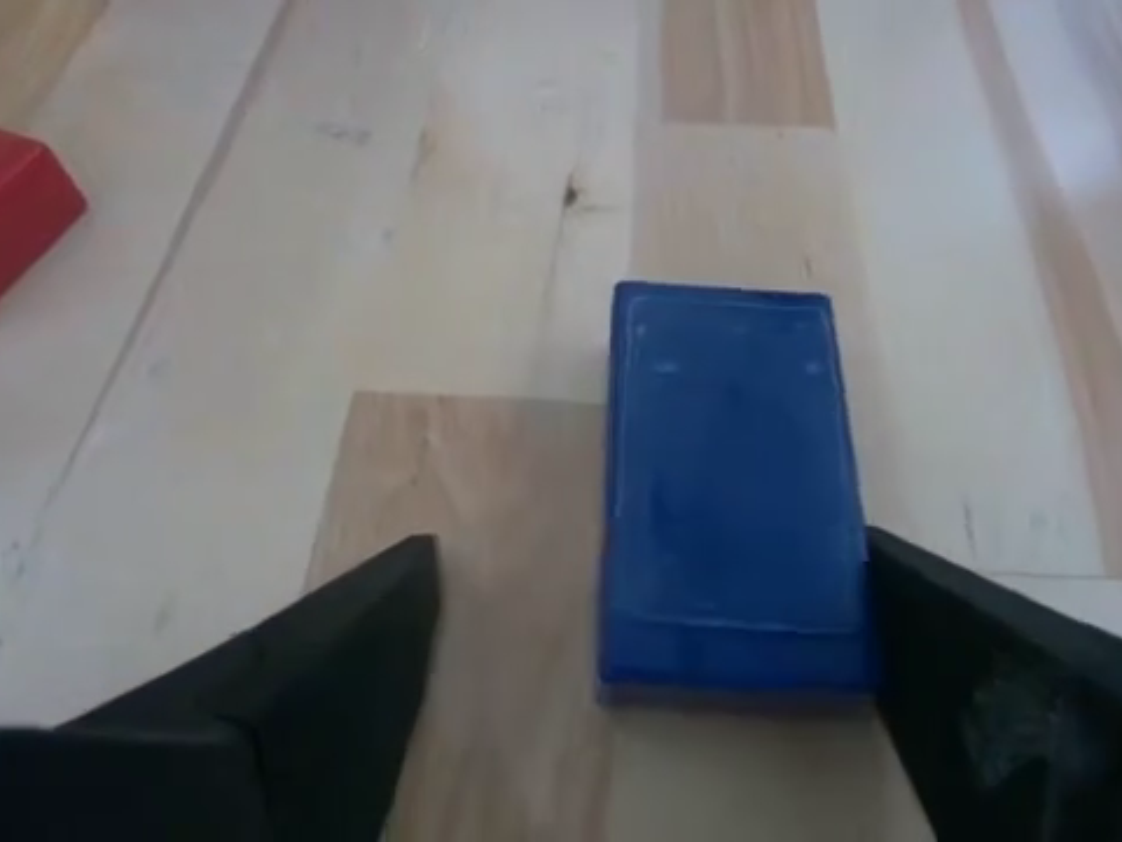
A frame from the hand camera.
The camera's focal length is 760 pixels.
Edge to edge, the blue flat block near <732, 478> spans 3.1cm.
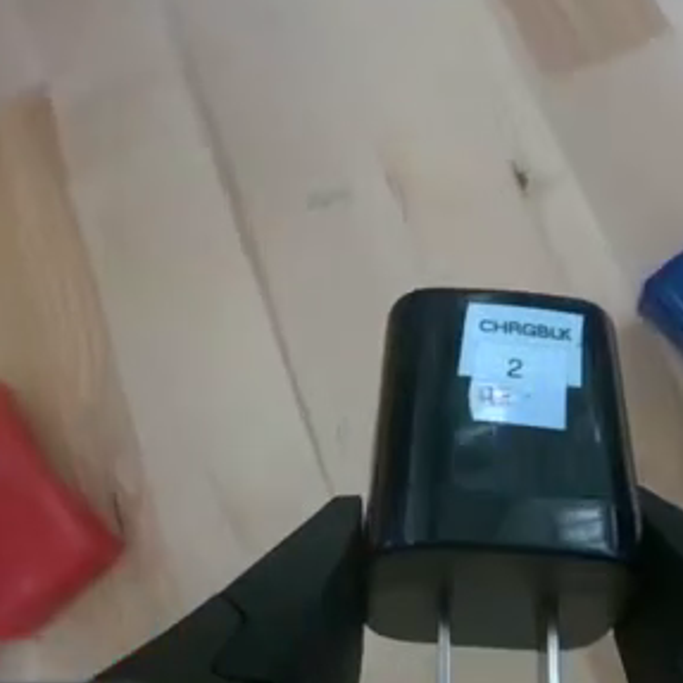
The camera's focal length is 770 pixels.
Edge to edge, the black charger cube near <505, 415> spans 3.1cm.
